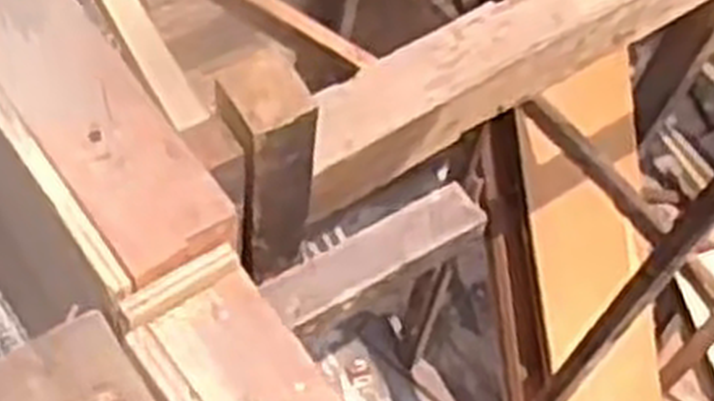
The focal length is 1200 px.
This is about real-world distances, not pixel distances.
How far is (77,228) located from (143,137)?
58 mm

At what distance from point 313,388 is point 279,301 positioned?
18.31 inches

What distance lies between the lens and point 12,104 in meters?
0.56

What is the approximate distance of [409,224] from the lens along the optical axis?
1042 millimetres

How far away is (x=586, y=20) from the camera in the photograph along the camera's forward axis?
48.07 inches

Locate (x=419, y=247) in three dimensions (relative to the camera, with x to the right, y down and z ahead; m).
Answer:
(0.053, 0.041, 1.034)

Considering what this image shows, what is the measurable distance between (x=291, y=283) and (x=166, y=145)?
1.447ft

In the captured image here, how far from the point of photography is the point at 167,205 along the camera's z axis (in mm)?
547

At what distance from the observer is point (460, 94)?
114.8 centimetres

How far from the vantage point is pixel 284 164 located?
844 mm

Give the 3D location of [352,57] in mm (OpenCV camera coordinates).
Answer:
(-5, -142, 1205)

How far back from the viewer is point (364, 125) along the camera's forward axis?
1.10m

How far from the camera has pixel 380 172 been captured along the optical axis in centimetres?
112.7

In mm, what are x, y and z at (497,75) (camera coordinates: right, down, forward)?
(133, -119, 1171)

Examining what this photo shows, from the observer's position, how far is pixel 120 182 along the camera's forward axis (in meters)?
0.55

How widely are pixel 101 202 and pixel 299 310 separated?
45.7 cm

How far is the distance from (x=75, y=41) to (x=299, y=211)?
0.34 m
